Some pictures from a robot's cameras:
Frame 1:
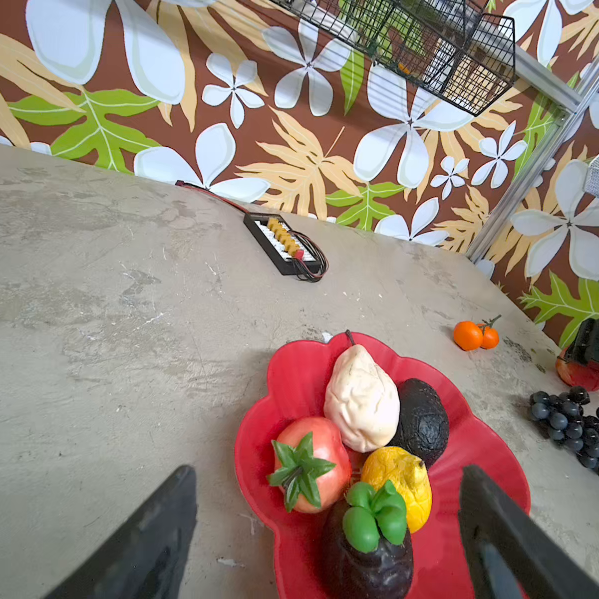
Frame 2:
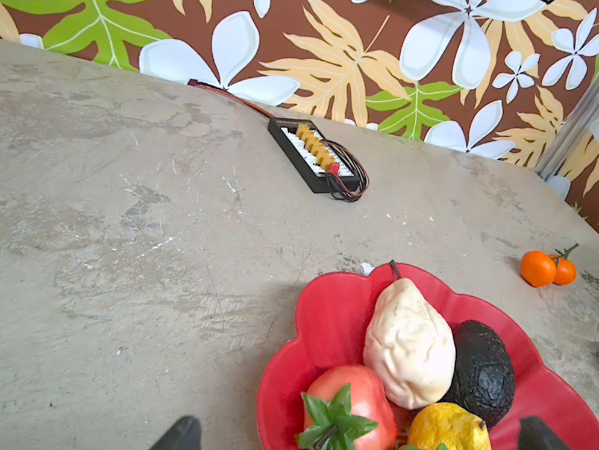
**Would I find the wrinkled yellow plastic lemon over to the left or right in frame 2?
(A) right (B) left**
A

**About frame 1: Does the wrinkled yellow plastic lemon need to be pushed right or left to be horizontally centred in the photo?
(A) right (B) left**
B

